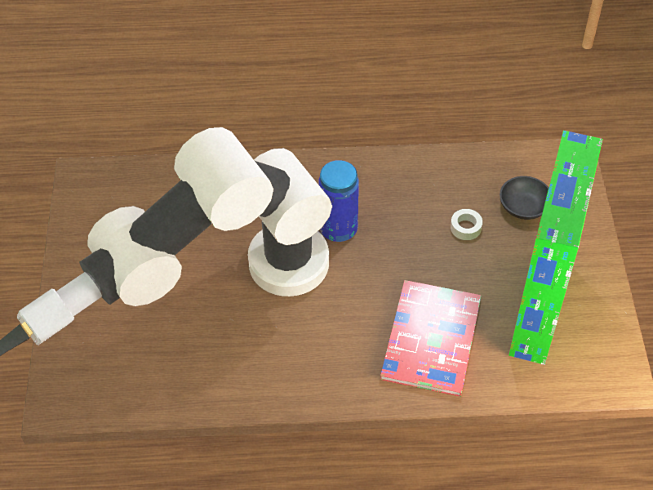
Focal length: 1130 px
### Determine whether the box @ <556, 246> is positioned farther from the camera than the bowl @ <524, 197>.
no

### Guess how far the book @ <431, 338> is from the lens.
approx. 1.76 meters

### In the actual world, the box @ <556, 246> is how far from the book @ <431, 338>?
approx. 0.32 meters

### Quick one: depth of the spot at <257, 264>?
approx. 1.82 meters

